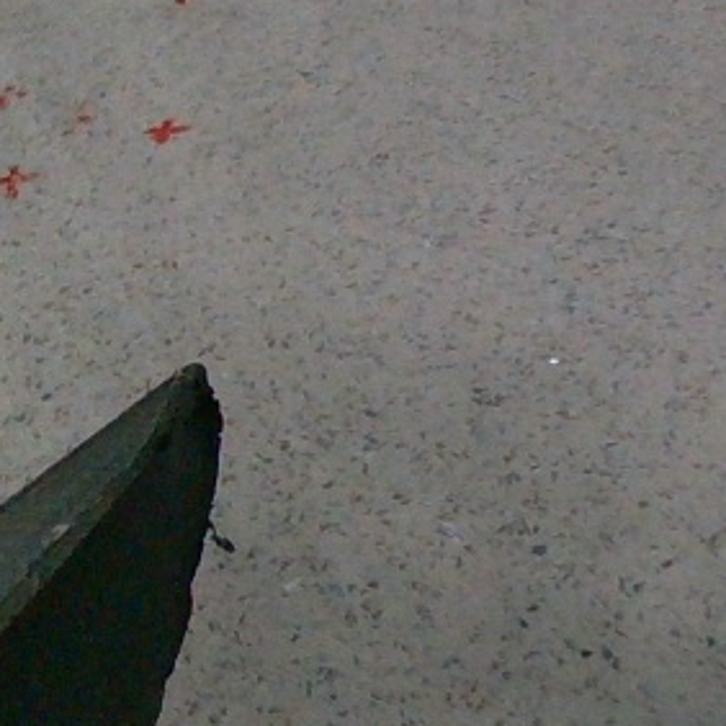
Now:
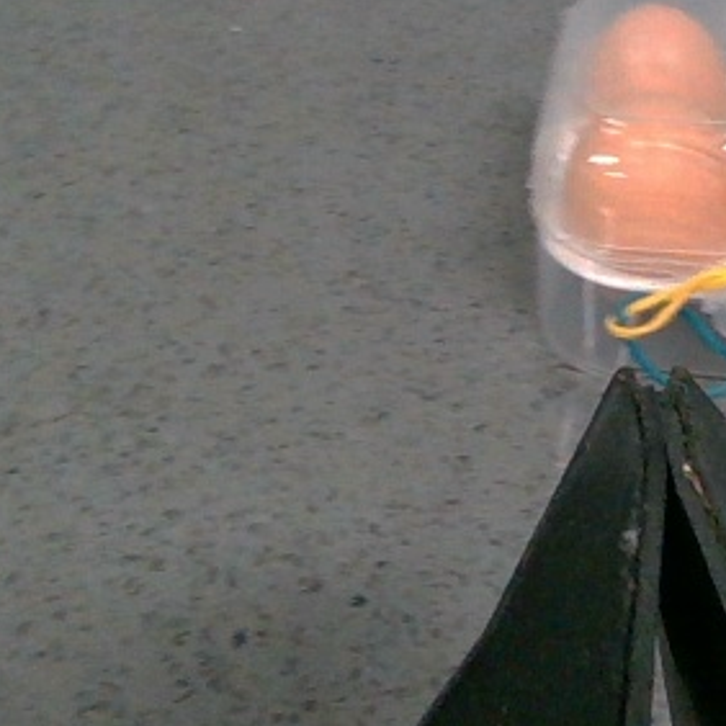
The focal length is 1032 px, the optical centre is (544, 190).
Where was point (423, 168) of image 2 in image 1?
out of view
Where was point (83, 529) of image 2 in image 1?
out of view
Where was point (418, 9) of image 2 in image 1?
out of view
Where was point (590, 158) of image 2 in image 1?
out of view
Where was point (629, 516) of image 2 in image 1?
on the gripper
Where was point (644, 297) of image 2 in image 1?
out of view
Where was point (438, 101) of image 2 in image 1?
out of view
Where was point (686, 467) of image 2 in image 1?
on the gripper
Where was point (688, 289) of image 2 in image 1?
out of view
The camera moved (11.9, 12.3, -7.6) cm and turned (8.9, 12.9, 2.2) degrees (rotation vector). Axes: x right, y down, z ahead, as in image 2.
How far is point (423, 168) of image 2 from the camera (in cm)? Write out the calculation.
In image 1: out of view, so can't triangulate
Depth ~ 31.3 cm
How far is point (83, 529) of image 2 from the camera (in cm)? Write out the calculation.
In image 1: out of view, so can't triangulate
Depth ~ 20.3 cm
